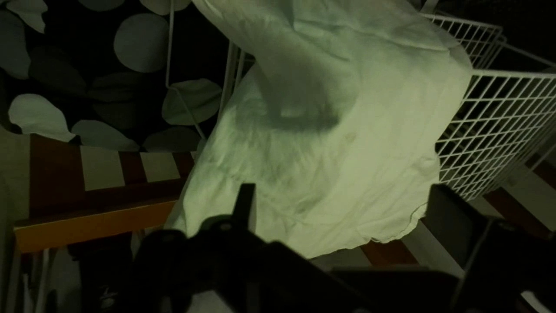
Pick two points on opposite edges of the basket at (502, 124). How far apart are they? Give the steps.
Actual size ≈ 29.6 cm
Edge pixels: (486, 24), (502, 182)
Size in the image = sqrt((502 - 486)^2 + (182 - 24)^2) = 159 px
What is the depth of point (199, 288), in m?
0.12
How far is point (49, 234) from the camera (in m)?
0.48
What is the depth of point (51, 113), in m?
0.55
